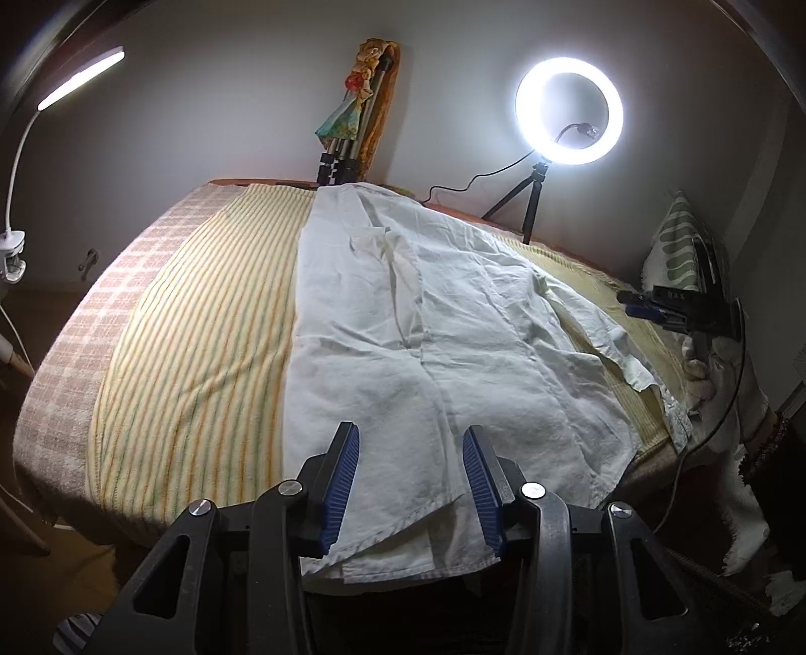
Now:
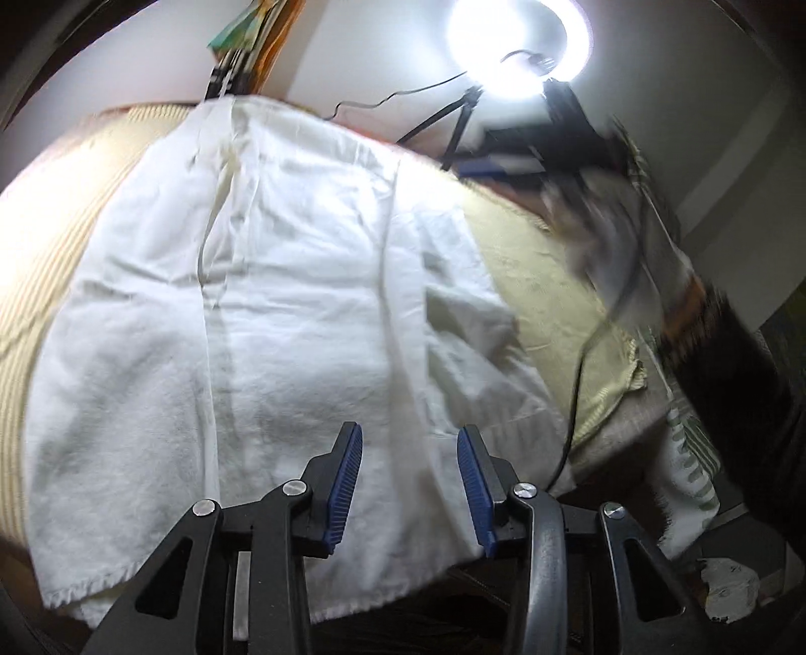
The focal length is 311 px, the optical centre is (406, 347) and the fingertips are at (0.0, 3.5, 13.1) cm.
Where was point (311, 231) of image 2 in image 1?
[460, 309]
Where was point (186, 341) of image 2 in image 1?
[424, 383]
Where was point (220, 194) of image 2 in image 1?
[391, 279]
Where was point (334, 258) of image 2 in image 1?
[483, 329]
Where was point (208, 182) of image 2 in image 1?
[381, 269]
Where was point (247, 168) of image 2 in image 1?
[409, 260]
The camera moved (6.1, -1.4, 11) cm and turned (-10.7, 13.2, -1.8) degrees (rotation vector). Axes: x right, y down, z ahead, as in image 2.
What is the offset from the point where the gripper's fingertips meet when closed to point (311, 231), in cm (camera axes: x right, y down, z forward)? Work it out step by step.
Match in image 1: (460, 309)
Lens distortion: too large to triangulate
Estimated depth: about 22.3 cm
Right of the camera: about -7.4 cm
Down from the camera: about -9.1 cm
Offset = (right, down, depth) - fingertips = (-7.4, -9.1, 22.3) - (0.0, 3.5, 13.1) = (-7.4, -12.6, 9.2) cm
Would the fingertips close on that exact spot? no
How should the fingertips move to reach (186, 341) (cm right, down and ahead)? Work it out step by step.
Match in image 1: (424, 383)
Lens distortion: too large to triangulate
Estimated depth: about 12.1 cm
Right of the camera: about -10.5 cm
Down from the camera: about -0.3 cm
Offset = (right, down, depth) - fingertips = (-10.5, -0.3, 12.1) - (0.0, 3.5, 13.1) = (-10.5, -3.8, -1.0) cm
Would the fingertips close on that exact spot? no
